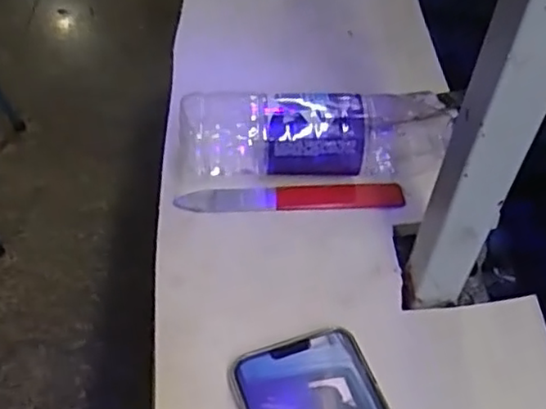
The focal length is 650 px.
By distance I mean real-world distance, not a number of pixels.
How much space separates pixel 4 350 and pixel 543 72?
3.763ft

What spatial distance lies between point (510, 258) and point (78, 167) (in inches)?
46.39

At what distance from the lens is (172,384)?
39.0 cm

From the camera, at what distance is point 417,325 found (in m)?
0.42

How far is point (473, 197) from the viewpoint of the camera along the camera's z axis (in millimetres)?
354

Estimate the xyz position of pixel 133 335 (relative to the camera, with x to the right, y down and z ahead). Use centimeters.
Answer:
(-25.4, 24.0, 120.0)

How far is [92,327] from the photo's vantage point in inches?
49.17

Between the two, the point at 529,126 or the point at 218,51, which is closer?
the point at 529,126

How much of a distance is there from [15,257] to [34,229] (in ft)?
0.25

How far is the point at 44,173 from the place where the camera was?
151.4 cm

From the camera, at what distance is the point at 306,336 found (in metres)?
0.41

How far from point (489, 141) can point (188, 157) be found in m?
0.25

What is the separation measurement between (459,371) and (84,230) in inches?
44.19

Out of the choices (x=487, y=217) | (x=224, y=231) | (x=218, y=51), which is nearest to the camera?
(x=487, y=217)

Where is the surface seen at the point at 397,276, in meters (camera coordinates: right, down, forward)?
(0.086, 0.050, 0.450)

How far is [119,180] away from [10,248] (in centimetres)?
27.4

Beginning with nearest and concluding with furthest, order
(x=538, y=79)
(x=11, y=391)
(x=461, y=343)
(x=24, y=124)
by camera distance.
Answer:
(x=538, y=79) < (x=461, y=343) < (x=11, y=391) < (x=24, y=124)

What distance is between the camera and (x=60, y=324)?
126.1 centimetres

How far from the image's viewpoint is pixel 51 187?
4.915ft

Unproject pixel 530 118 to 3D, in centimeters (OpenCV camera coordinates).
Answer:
(12.4, -4.2, 31.3)

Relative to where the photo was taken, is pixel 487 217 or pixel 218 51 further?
pixel 218 51

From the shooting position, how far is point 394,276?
1.474 feet

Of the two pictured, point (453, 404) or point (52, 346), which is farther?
point (52, 346)
